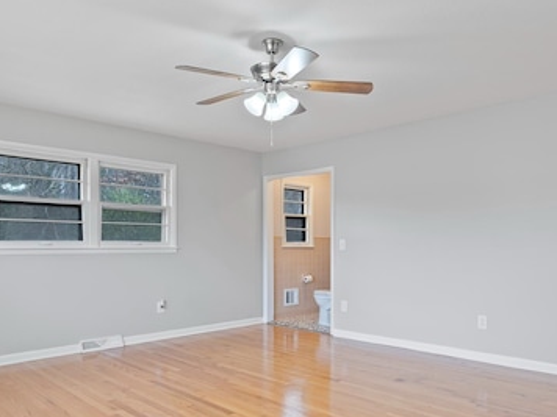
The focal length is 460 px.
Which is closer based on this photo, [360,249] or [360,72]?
[360,72]

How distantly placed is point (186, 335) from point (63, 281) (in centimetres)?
161

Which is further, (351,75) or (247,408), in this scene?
(351,75)

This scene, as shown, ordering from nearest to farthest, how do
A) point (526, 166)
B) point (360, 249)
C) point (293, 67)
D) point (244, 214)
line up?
point (293, 67) < point (526, 166) < point (360, 249) < point (244, 214)

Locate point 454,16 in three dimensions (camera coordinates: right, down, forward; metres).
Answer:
(1.00, -1.08, 2.68)

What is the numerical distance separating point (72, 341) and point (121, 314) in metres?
0.57

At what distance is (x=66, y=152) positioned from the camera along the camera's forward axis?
467 centimetres

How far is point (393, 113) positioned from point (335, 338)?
264cm

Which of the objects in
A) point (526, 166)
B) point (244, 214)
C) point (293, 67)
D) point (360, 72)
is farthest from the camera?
point (244, 214)

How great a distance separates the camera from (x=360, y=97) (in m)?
4.08

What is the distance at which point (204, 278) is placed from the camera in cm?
575

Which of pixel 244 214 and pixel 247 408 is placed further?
pixel 244 214

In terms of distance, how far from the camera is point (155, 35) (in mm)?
2919

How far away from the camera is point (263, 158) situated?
6.57 meters

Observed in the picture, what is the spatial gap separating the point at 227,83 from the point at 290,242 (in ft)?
12.0

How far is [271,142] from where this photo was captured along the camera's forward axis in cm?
590

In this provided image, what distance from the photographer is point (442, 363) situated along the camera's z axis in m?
4.20

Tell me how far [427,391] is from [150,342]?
122 inches

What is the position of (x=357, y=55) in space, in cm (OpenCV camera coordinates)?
(54, -104, 320)

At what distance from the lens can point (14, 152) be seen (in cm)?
437

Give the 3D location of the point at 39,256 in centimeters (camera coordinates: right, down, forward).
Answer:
(-235, 48, 442)

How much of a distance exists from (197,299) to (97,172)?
1.94m

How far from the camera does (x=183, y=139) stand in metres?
5.67
